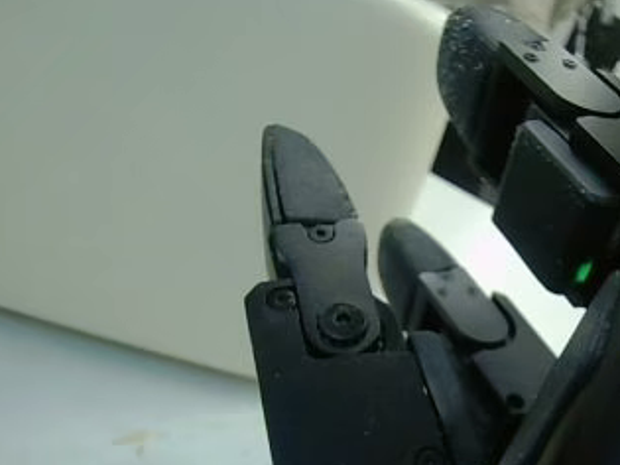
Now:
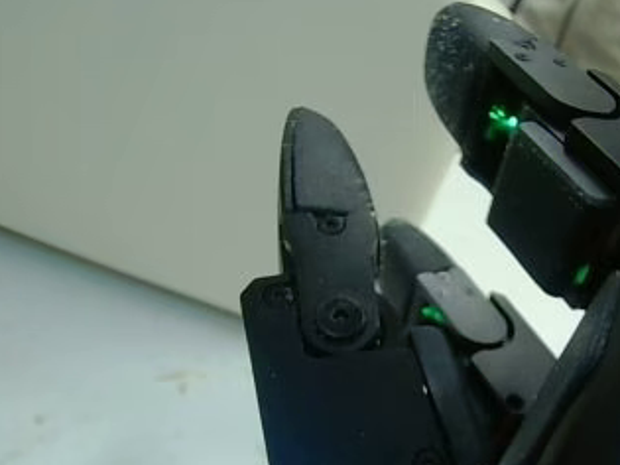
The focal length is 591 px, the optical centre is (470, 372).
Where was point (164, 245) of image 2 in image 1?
[120, 299]
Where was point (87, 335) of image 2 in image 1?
[37, 401]
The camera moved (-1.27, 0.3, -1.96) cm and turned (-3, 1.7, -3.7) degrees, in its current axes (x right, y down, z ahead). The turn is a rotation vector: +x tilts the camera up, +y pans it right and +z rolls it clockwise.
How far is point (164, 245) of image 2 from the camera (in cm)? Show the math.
Same point in image 1: (120, 299)
Lens distortion: small
Without the rotation = (120, 299) rotated by (3, -1.7, 3.7) degrees = (99, 242)
Shift in x = 99 - 164 = -65 px
Pixels from centre = 99 - 470 = -371 px
Depth = (focal length · move right - pixels from centre · move ahead) / shift = (591 · (-1.27) - (-371) · (-1.96)) / (-65) = (-750.57 - 727.16) / (-65) = -1477.73 / (-65) = 22.7 cm
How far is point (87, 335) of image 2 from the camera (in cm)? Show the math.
Same point in image 1: (37, 401)
Lens distortion: small
Without the rotation = (37, 401) rotated by (3, -1.7, 3.7) degrees = (9, 341)
Shift in x = 9 - 87 = -78 px
Pixels from centre = 9 - 470 = -461 px
Depth = (focal length · move right - pixels from centre · move ahead) / shift = (591 · (-1.27) - (-461) · (-1.96)) / (-78) = (-750.57 - 903.56) / (-78) = -1654.13 / (-78) = 21.2 cm
